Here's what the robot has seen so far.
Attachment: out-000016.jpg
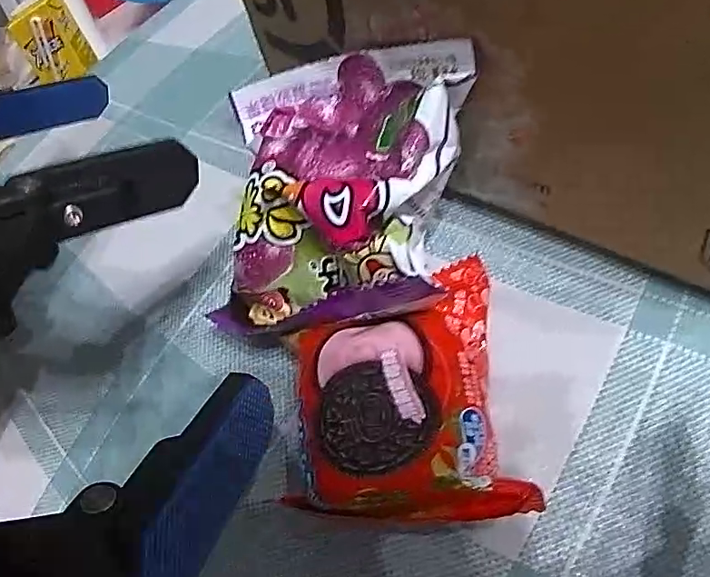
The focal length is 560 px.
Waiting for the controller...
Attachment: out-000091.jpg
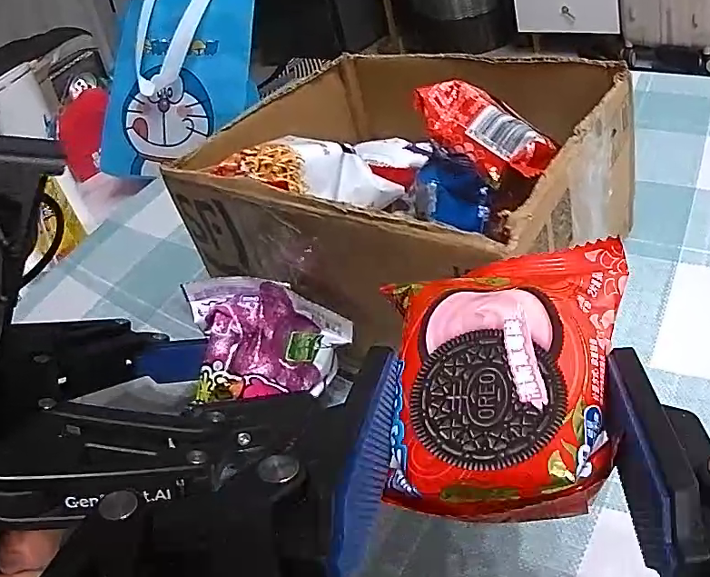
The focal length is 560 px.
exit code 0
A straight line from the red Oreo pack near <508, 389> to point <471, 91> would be 18.8 centimetres long.
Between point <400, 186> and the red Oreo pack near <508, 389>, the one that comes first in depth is the red Oreo pack near <508, 389>.
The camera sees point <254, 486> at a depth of 8.1 centimetres.
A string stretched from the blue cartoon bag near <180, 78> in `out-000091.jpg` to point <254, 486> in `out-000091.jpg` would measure 72.9 centimetres.
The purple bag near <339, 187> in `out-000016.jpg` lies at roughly 14.9 centimetres from the camera.
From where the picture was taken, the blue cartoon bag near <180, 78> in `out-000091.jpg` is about 70.1 centimetres away.
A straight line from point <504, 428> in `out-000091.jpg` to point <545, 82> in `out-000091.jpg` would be 24.7 centimetres long.
